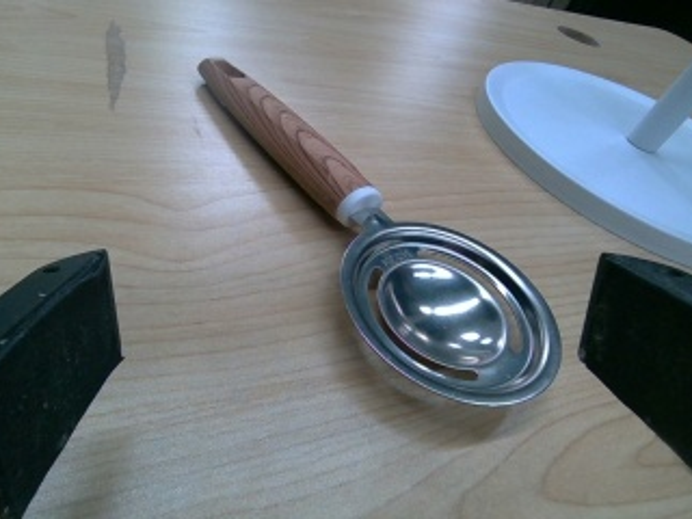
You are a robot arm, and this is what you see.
Q1. I'd like to know the width of the handle seen at (321, 169).
A1. Approximately 18 mm

Q2. Estimate how far from the lens the handle seen at (321, 169) is.
A2. Approximately 177 mm

